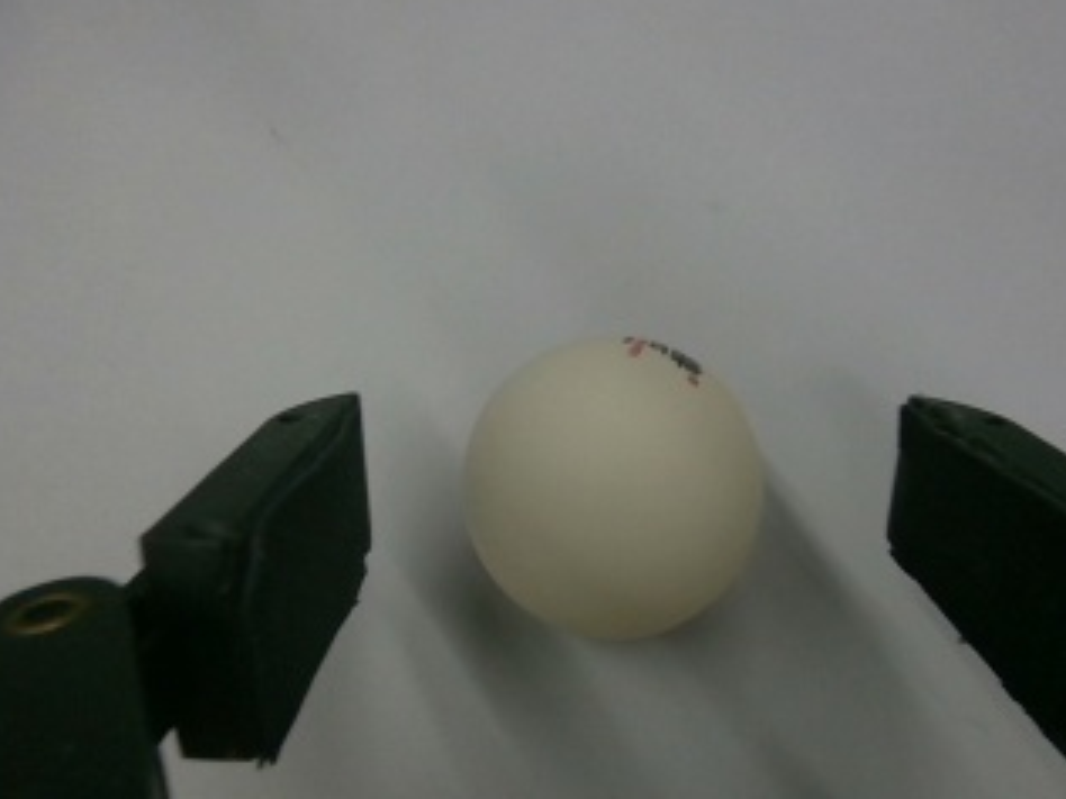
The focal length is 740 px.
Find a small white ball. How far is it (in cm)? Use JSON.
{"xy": [615, 490], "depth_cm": 8.2}
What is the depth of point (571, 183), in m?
0.145
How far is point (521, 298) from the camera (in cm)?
13.4
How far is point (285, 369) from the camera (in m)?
0.127
